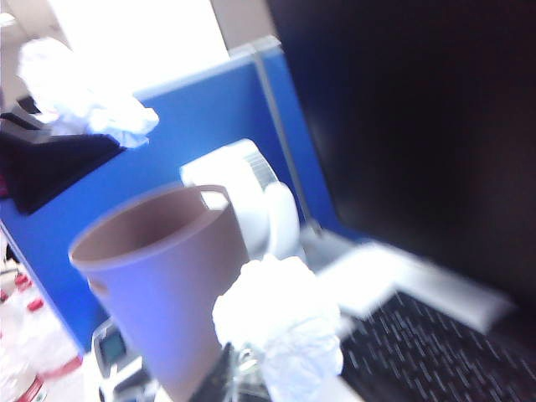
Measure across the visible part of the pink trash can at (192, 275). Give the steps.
True span ≈ 17.4 cm
Endpoints: (119, 327), (243, 240)
Span in the image = sqrt((243 - 119)^2 + (327 - 240)^2) = 151 px
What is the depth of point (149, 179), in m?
0.788
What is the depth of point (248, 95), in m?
0.854
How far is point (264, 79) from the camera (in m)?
0.854
